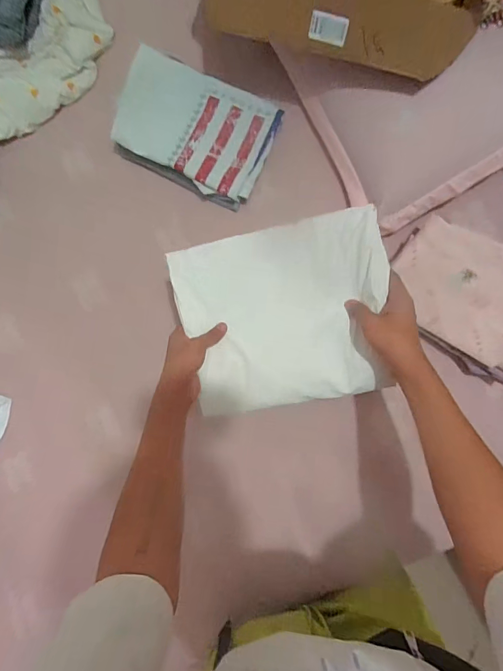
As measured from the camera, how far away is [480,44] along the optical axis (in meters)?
0.59

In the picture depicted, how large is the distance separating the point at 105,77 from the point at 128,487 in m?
0.72

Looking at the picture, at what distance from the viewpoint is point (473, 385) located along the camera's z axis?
613 mm

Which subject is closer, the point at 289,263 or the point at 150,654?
the point at 150,654

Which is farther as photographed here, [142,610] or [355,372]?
[355,372]

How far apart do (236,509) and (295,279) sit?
399mm

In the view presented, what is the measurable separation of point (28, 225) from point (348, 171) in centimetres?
58.2

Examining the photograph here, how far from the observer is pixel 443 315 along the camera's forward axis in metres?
0.58

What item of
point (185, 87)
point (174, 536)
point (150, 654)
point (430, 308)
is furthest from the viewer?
point (185, 87)

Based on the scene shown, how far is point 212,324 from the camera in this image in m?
0.54

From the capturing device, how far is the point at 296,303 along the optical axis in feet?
1.79

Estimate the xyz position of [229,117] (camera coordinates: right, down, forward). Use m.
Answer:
(-0.038, -0.366, 0.648)

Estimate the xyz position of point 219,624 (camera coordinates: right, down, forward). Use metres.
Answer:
(-0.050, 0.451, 0.602)

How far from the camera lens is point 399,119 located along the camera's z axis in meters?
0.60

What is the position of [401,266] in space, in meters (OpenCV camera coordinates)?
(0.232, -0.108, 0.599)

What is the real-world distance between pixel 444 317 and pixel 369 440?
22.6 cm

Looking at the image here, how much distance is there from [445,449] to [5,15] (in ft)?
3.02

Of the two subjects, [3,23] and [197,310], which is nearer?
[197,310]

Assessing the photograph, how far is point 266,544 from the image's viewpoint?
25.34 inches

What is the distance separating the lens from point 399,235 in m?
0.65

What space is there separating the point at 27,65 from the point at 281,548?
37.73 inches

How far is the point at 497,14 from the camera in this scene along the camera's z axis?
53.5 cm

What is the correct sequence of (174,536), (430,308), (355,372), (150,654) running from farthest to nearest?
(430,308), (355,372), (174,536), (150,654)
